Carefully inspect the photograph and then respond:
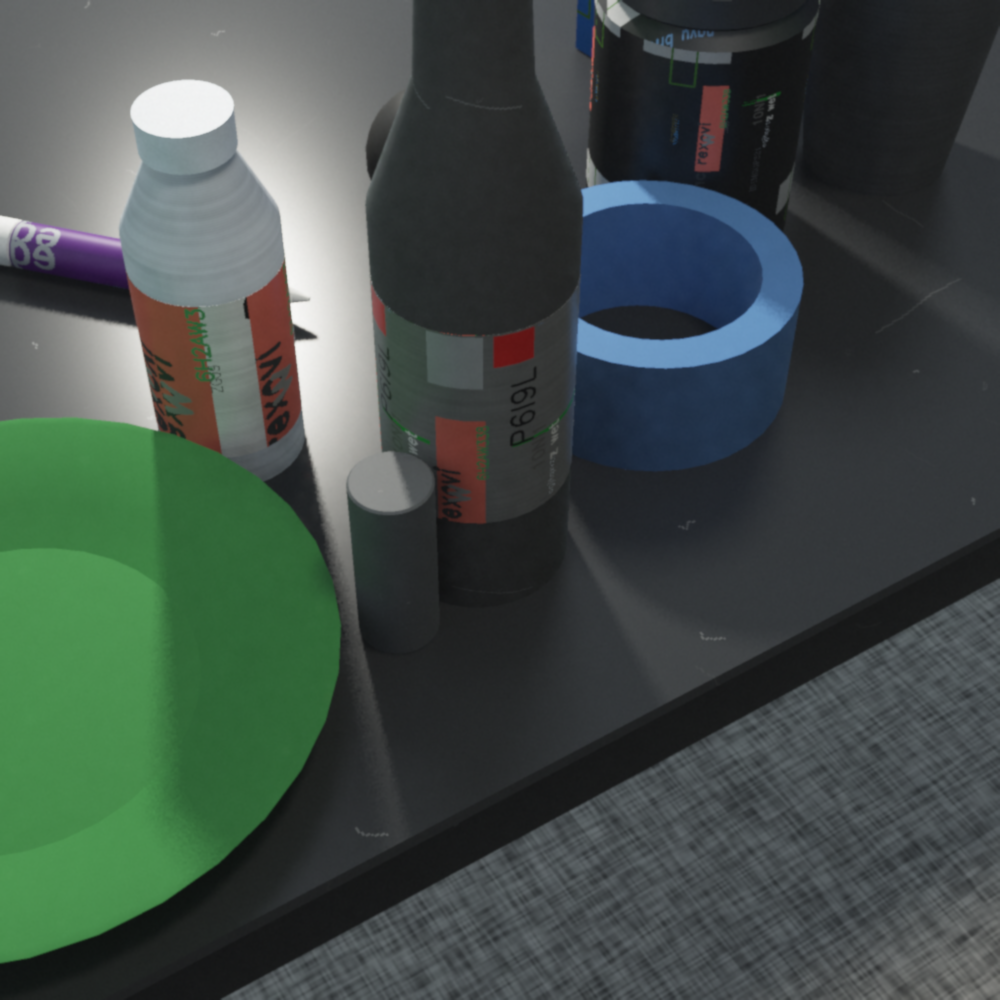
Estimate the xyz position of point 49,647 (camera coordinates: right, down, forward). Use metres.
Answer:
(-0.141, 0.046, 0.520)

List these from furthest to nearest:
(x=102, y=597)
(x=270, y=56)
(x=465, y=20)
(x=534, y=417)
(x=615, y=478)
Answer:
1. (x=270, y=56)
2. (x=615, y=478)
3. (x=102, y=597)
4. (x=534, y=417)
5. (x=465, y=20)

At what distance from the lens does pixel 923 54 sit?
0.633m

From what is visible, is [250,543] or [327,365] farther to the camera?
[327,365]

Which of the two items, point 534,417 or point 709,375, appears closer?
point 534,417

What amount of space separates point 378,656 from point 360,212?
0.231 meters

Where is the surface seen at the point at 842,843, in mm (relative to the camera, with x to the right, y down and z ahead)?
(276, 277, 1343)

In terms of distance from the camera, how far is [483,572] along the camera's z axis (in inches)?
20.67

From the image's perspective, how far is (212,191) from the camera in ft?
1.635

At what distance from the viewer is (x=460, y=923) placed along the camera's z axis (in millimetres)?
1292

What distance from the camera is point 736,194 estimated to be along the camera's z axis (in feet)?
2.038

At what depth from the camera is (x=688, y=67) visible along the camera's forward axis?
581mm

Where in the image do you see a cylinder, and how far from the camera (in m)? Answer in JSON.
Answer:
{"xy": [394, 550], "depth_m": 0.488}

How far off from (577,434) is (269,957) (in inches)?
8.13

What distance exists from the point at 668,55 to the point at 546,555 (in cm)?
18.4

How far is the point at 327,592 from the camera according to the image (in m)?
0.513

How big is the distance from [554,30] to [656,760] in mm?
394

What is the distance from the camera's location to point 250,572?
0.530 metres
